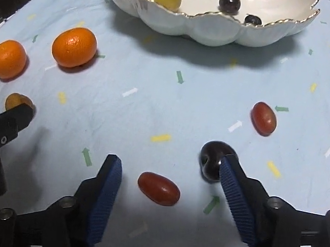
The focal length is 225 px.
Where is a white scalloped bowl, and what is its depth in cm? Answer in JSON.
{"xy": [203, 27], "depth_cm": 17.8}
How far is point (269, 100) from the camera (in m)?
0.197
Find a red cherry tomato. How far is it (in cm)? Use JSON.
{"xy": [159, 188], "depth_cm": 13.5}
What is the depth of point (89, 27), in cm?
25.2
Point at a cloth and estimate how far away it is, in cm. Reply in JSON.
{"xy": [167, 103], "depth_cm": 19.2}
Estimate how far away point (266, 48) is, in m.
0.242
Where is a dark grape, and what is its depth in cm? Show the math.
Pixel: (212, 160)
Endpoints: (202, 175), (226, 143)
Size in the image = √((226 − 202)² + (175 − 143)²) = 40 px
Physical size ≈ 2.7 cm
Depth = focal length × physical size / size in the image = 225 × 2.7 / 40 = 15.2 cm
